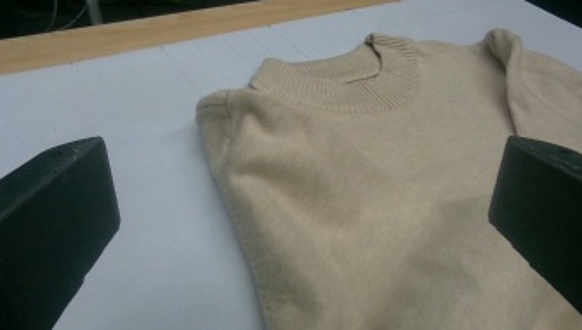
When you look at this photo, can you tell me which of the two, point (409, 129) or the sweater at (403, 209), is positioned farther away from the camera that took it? Point (409, 129), I'd say.
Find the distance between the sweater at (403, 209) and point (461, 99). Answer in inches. Looks like 6.3 inches.
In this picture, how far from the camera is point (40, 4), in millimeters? The camera is 1373 millimeters from point (40, 4).
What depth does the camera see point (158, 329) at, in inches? Approximately 6.9 inches.
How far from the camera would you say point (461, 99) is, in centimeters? Depth: 34.8 centimeters.
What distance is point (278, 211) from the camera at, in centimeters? Roughly 20.4 centimeters.
